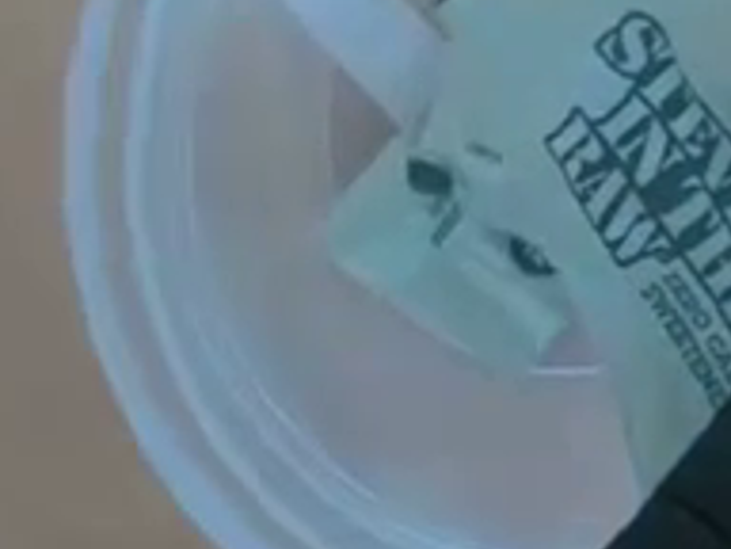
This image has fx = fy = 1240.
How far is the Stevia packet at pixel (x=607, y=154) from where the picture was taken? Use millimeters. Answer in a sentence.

The Stevia packet at pixel (x=607, y=154) is at a depth of 125 millimeters.

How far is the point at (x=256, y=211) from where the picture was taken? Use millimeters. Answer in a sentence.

The point at (x=256, y=211) is at a depth of 167 millimeters.

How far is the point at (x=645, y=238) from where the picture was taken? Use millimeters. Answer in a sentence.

The point at (x=645, y=238) is at a depth of 123 millimeters.

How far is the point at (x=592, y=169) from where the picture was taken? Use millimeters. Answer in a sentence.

The point at (x=592, y=169) is at a depth of 126 millimeters.

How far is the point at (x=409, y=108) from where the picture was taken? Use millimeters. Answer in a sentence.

The point at (x=409, y=108) is at a depth of 163 millimeters.

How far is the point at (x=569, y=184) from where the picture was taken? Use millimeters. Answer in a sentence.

The point at (x=569, y=184) is at a depth of 127 millimeters.

